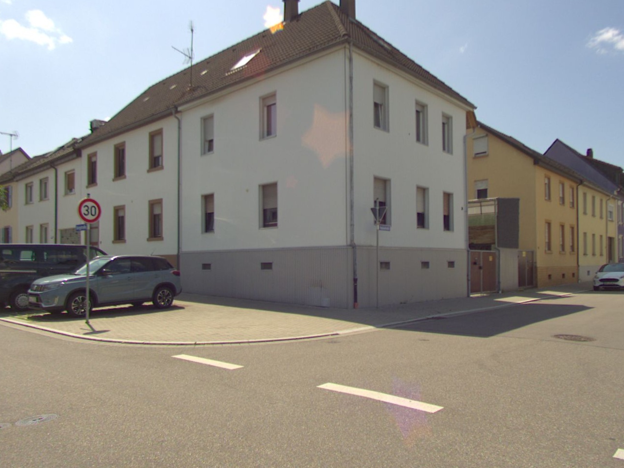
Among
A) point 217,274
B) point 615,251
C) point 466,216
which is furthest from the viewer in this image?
point 615,251

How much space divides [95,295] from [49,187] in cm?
2078

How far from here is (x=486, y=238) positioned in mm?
23054

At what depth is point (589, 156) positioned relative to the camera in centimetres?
5209

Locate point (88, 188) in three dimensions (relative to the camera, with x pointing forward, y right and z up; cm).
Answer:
(2621, -1207, 239)

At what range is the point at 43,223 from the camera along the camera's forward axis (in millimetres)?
30687

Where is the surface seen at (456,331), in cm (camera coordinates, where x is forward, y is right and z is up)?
(1083, 324, -212)

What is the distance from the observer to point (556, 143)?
1826 inches

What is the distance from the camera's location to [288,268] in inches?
621

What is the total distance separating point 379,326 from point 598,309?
8806 mm

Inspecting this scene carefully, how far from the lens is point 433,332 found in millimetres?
10684

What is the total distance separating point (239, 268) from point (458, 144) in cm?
1013

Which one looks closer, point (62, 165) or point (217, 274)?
point (217, 274)

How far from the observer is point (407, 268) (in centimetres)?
1659

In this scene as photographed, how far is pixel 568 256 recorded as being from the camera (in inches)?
1235

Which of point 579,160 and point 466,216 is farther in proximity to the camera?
point 579,160

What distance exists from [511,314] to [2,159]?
50.6 meters

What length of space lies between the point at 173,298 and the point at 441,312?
8.17m

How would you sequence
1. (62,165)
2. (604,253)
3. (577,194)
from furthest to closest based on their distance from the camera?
(604,253) > (577,194) > (62,165)

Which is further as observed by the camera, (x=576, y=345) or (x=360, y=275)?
(x=360, y=275)

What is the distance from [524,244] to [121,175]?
22.0m

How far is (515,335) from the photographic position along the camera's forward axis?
10.1m

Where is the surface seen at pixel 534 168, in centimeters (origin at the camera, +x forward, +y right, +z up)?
(2717, 1236, 351)
